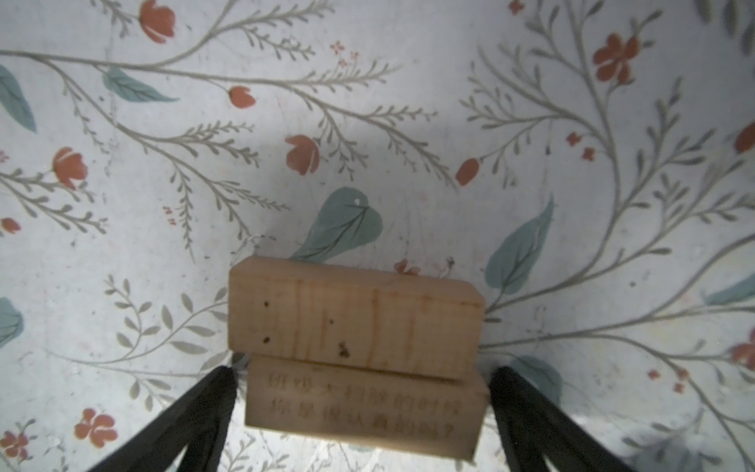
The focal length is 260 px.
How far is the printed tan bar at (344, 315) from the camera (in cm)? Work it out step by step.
Real size ≈ 7.4 cm
Edge pixels: (228, 302), (479, 332)
Size in the image = √((479 − 228)² + (332 − 302)²) = 253 px
Depth = focal length × real size ÷ size in the image = 260 × 7.4 ÷ 253 = 7.6 cm
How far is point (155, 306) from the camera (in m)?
0.10
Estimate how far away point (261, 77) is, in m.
0.08
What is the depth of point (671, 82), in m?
0.08
